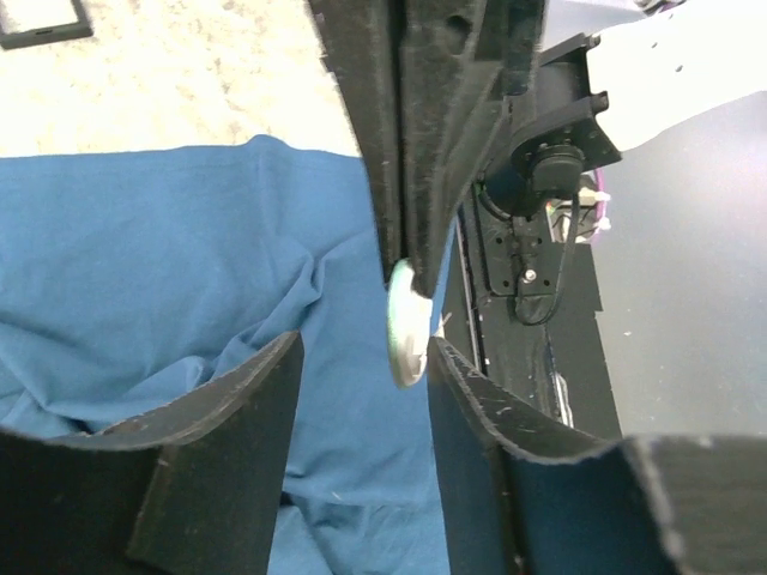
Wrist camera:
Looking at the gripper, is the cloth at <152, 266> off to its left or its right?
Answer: Left.
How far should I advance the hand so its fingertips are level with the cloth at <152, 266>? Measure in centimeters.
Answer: ~15.4 cm.
